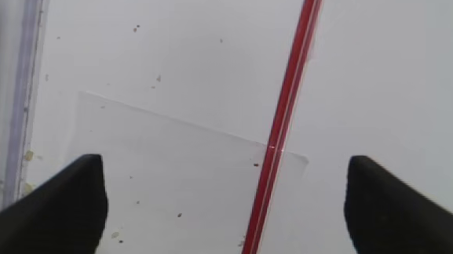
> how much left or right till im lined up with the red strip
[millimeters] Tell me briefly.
51 mm right to line up with the red strip.
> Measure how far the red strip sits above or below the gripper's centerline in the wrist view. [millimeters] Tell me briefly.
Roughly 14 mm up.
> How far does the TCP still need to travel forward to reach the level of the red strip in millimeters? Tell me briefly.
About 136 mm, forward only.
